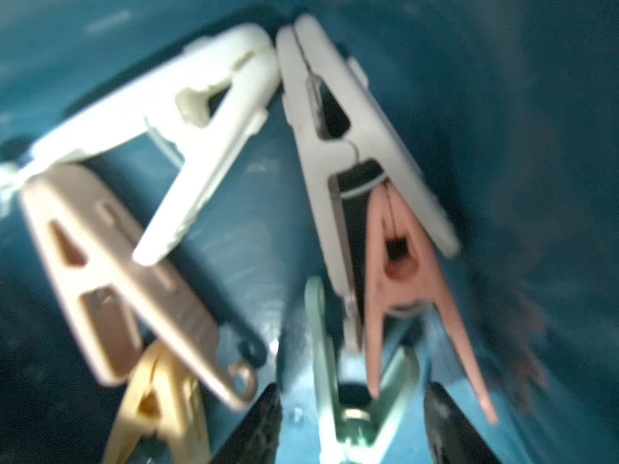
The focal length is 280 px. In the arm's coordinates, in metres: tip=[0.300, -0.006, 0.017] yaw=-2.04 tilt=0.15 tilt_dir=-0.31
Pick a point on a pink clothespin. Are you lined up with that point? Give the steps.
Pink clothespin: at (399, 274)
Going straight down, the gripper lands at: (348, 395)
Error right in the image ≈ 0.014 m
Error up in the image ≈ 0.047 m
Image right, in the arm's axes = (cos(yaw), sin(yaw)) = (cos(-2.04), sin(-2.04)) = (-0.452, -0.892)
Image up, in the arm's axes = (-sin(yaw), cos(yaw)) = (0.892, -0.452)
Move = error right * image right + error up * image up = 0.014 * (-0.452, -0.892) + 0.047 * (0.892, -0.452) = (0.036, -0.034) m
New position = tip + move = (0.300, -0.006) + (0.036, -0.034) = (0.336, -0.040) m
Distance to move = sqrt(0.036^2 + (-0.034)^2) = 0.050 m
Lined up (within 0.02 m)? 0.050 >= 0.02, so no
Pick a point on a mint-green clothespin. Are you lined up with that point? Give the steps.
Mint-green clothespin: at (318, 343)
Going straight down, the gripper lands at: (348, 395)
Error right in the image ≈ -0.009 m
Error up in the image ≈ 0.027 m
Image right, in the arm's axes = (cos(yaw), sin(yaw)) = (cos(-2.04), sin(-2.04)) = (-0.452, -0.892)
Image up, in the arm's axes = (-sin(yaw), cos(yaw)) = (0.892, -0.452)
Move = error right * image right + error up * image up = -0.009 * (-0.452, -0.892) + 0.027 * (0.892, -0.452) = (0.028, -0.004) m
New position = tip + move = (0.300, -0.006) + (0.028, -0.004) = (0.328, -0.010) m
Distance to move = sqrt(0.028^2 + (-0.004)^2) = 0.028 m
Lined up (within 0.02 m)? 0.028 >= 0.02, so no
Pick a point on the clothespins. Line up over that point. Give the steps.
Clothespins: at (152, 278)
Going straight down, the gripper lands at: (348, 395)
Error right in the image ≈ -0.053 m
Error up in the image ≈ 0.045 m
Image right, in the arm's axes = (cos(yaw), sin(yaw)) = (cos(-2.04), sin(-2.04)) = (-0.452, -0.892)
Image up, in the arm's axes = (-sin(yaw), cos(yaw)) = (0.892, -0.452)
Move = error right * image right + error up * image up = -0.053 * (-0.452, -0.892) + 0.045 * (0.892, -0.452) = (0.064, 0.027) m
New position = tip + move = (0.300, -0.006) + (0.064, 0.027) = (0.364, 0.021) m
Distance to move = sqrt(0.064^2 + 0.027^2) = 0.069 m
Lined up before moving (within 0.02 m)? 0.069 >= 0.02, so no
